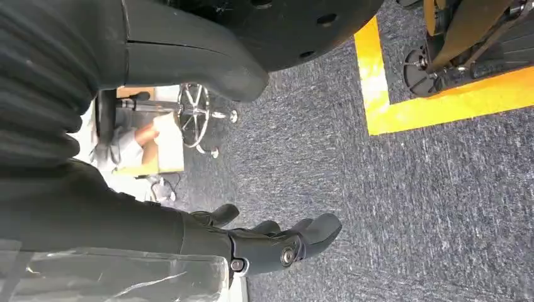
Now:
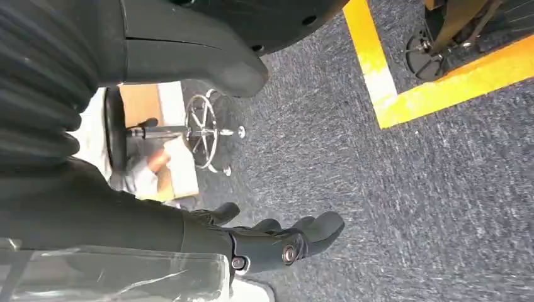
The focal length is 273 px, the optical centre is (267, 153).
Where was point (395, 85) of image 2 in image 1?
[389, 95]
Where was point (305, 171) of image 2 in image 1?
[291, 165]
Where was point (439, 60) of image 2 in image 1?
[434, 78]
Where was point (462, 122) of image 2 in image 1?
[446, 141]
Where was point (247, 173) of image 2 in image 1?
[234, 158]
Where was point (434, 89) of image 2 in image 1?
[425, 105]
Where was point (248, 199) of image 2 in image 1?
[232, 184]
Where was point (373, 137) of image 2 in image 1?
[361, 142]
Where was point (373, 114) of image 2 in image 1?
[363, 120]
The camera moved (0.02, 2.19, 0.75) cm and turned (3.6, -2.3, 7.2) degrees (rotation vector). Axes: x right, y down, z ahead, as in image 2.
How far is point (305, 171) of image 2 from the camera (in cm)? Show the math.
Same point in image 1: (291, 165)
Lens distortion: small
With the camera's turn undone = (291, 165) rotated by (-3.6, 2.3, -7.2) degrees = (305, 178)
Parallax in y = 178 - 171 = 7 px, too small to triangulate
Depth by eye: about 79.3 cm
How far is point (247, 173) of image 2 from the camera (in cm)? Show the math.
Same point in image 1: (234, 158)
Lens distortion: small
With the camera's turn undone = (234, 158) rotated by (-3.6, 2.3, -7.2) degrees = (247, 179)
Parallax in y = 179 - 173 = 6 px, too small to triangulate
Depth by eye: about 102.5 cm
